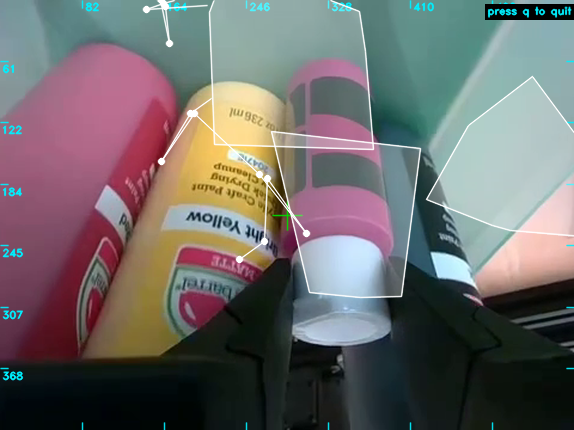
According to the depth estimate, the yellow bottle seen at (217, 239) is 4.3 inches from the camera.
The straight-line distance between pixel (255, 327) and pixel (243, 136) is 3.3 inches.
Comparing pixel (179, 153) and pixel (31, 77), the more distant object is pixel (31, 77).
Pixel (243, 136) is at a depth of 5.4 inches.
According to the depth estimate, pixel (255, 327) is 2.7 inches from the camera.
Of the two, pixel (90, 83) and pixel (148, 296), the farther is pixel (90, 83).
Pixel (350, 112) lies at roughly 5.1 inches from the camera.
